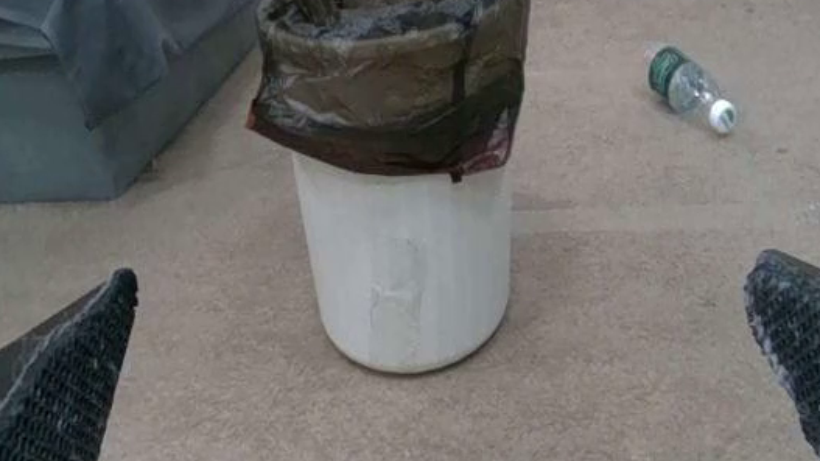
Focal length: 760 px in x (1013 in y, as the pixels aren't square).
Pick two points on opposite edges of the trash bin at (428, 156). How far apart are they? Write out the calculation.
Physical size ≈ 18.0 cm
Opposite edges: (287, 147), (506, 162)
Apparent size = √((506 - 287)² + (162 - 147)²) = 220 px
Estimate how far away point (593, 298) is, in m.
0.69
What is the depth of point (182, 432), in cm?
61.9
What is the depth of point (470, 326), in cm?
65.4
